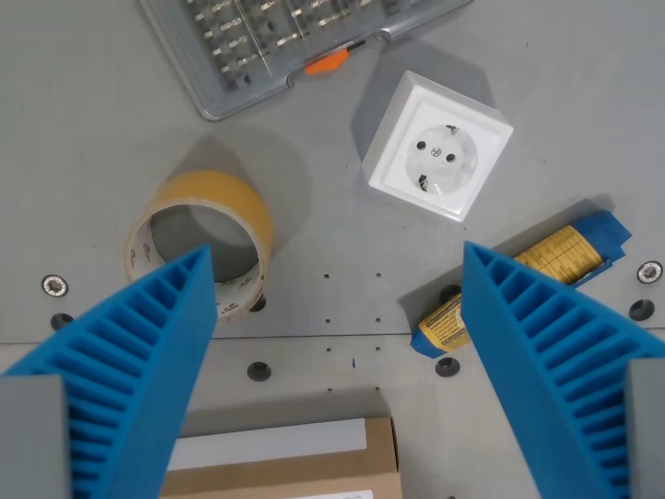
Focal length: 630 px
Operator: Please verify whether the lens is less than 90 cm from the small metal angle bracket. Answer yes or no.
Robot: I don't see any small metal angle bracket in this image.
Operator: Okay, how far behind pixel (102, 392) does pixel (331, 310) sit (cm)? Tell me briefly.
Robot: The front-to-back separation from pixel (102, 392) back to pixel (331, 310) is 34.8 cm.
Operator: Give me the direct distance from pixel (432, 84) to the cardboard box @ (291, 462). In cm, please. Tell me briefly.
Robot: The vector from pixel (432, 84) to the cardboard box @ (291, 462) has a length of 27.6 cm.
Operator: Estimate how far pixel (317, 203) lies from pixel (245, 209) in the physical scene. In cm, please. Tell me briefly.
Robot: The Euclidean distance from pixel (245, 209) to pixel (317, 203) measures 5.6 cm.
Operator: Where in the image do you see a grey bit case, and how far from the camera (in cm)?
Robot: (270, 41), 35.1 cm
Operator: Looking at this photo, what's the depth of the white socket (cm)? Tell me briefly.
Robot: From where the picture was taken, the white socket is about 36.2 cm away.
